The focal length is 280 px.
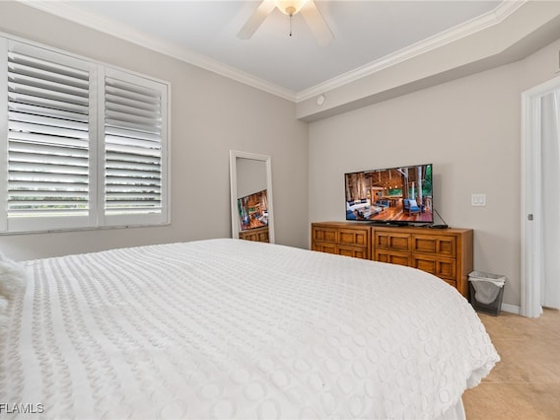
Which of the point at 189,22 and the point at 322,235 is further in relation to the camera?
the point at 322,235

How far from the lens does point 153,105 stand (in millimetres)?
2862

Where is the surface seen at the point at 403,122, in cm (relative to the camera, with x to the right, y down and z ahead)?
(152, -107, 333)

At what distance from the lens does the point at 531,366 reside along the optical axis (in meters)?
1.74

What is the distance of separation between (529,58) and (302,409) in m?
3.40

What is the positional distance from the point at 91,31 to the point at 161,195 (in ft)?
5.11

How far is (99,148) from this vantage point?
254 cm

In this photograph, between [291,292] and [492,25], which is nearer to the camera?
[291,292]

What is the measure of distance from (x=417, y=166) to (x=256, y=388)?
3046 mm

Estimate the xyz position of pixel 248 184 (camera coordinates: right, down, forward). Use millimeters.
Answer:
(-393, -323, 3570)

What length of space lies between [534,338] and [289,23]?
3324 millimetres

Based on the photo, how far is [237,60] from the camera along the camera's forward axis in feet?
10.4

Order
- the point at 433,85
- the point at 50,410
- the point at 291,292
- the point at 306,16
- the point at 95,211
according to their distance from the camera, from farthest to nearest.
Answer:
1. the point at 433,85
2. the point at 95,211
3. the point at 306,16
4. the point at 291,292
5. the point at 50,410

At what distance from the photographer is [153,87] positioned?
286cm

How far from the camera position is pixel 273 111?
3919 millimetres

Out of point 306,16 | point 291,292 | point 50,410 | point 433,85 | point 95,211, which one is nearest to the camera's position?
point 50,410

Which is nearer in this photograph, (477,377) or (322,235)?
(477,377)

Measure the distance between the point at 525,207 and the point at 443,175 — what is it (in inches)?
31.4

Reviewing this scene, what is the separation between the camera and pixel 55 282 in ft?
3.58

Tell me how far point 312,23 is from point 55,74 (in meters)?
2.13

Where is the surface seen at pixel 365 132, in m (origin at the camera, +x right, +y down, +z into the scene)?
(1.17, -1.05, 3.72)

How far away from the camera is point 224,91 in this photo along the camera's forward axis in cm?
339

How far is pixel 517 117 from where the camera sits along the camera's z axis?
8.29 feet
